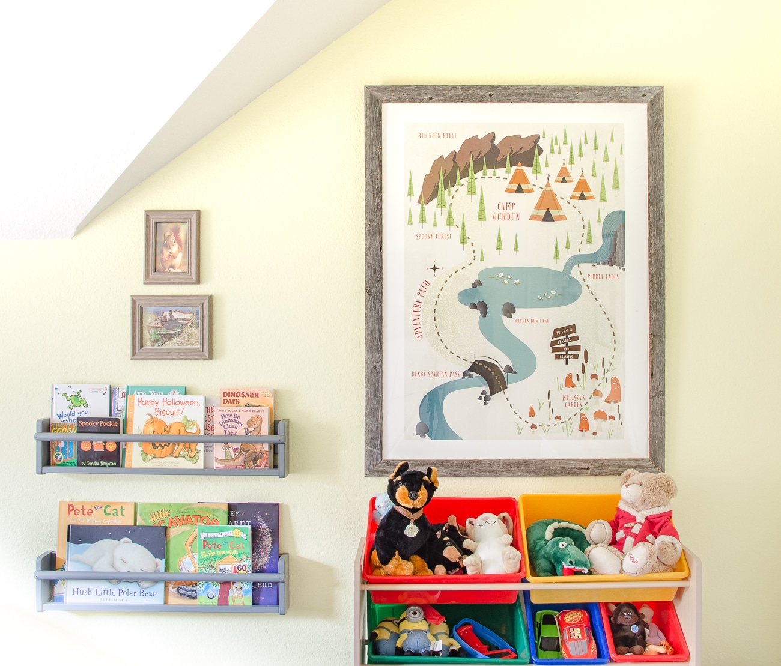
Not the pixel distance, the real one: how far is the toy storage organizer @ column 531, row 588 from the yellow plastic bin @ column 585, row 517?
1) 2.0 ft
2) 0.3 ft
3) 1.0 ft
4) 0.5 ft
3
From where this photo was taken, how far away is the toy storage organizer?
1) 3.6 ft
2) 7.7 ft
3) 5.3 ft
3
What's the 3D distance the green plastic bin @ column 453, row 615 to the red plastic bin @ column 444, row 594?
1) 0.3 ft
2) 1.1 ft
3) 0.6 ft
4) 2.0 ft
3
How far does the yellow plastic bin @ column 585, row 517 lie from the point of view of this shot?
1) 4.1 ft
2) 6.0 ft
2
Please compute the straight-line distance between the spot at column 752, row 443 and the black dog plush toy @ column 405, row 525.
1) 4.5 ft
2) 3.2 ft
2
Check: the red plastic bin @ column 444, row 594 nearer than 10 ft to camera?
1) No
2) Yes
2
